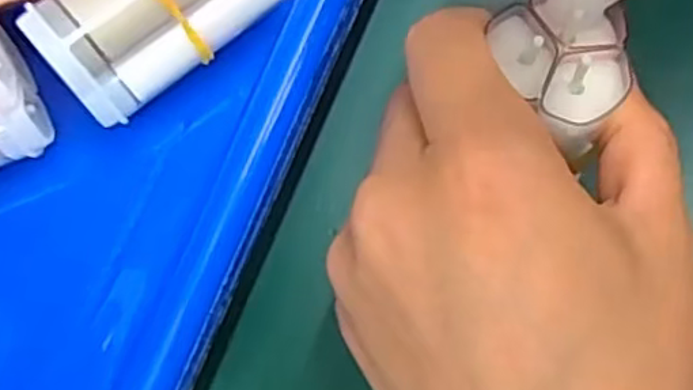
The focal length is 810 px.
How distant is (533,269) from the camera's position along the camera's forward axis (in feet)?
0.477

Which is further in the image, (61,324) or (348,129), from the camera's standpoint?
(348,129)

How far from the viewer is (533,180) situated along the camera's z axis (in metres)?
0.144

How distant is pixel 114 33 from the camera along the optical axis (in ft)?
0.654

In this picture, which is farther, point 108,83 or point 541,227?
point 108,83

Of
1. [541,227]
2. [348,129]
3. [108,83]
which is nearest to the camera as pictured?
[541,227]

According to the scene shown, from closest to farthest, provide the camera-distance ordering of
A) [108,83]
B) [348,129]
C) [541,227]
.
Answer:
[541,227], [108,83], [348,129]

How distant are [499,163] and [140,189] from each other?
116 millimetres

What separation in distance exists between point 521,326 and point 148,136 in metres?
0.125

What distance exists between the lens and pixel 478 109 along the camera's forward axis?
0.152 m

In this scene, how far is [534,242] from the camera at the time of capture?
0.145 meters

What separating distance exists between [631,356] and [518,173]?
0.041 meters

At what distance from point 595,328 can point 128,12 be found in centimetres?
13.1

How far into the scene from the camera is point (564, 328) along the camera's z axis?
146 millimetres

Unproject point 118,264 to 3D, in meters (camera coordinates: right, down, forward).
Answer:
(-0.059, 0.018, 0.218)

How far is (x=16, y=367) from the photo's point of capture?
0.206m

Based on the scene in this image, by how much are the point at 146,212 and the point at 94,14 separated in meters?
0.054

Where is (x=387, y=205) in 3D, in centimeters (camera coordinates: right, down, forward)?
(0.8, 0.2, 15.3)

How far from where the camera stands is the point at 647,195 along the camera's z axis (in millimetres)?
173

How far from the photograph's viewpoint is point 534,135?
0.150 m

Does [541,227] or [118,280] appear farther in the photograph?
[118,280]

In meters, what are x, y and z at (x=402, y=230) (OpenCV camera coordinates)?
(0.011, 0.007, 0.152)

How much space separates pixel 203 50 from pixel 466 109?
8.9cm
